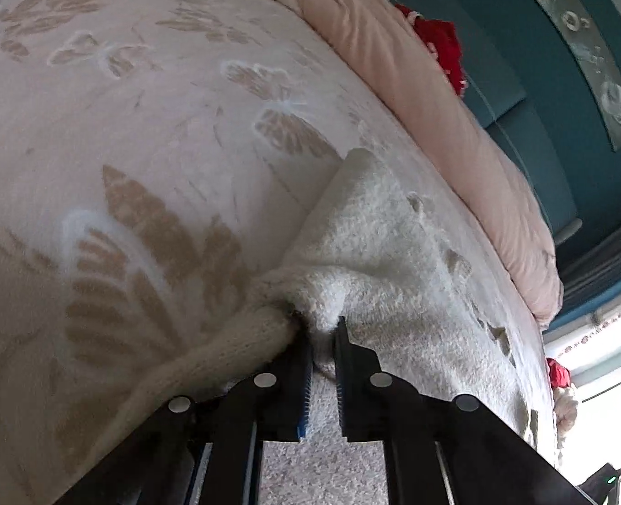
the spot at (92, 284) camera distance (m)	0.07
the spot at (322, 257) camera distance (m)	0.15
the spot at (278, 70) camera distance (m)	0.23
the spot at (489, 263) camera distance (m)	0.57
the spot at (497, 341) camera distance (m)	0.35
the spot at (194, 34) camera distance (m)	0.16
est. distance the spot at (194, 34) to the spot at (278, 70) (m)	0.10
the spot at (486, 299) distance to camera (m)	0.39
